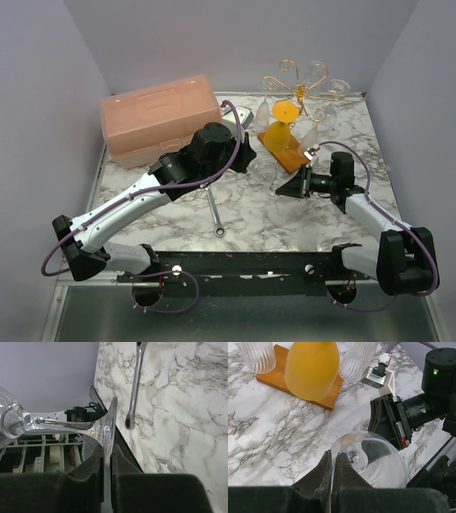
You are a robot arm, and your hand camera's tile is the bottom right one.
(1) What's the z-distance of the spot at pixel (243, 380) from the camera? (Unit: inches) Answer in JSON.
Solution: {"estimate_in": 18.5}
(2) In this photo, does the spot at pixel (317, 372) lie less than 6 in from the point the shot was taken from? Answer in JSON.
Solution: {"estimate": false}
(3) Estimate the real-world distance between the spot at pixel (358, 364) and the spot at pixel (436, 506). (Unit: inches) Answer in JSON.
Solution: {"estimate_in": 14.4}
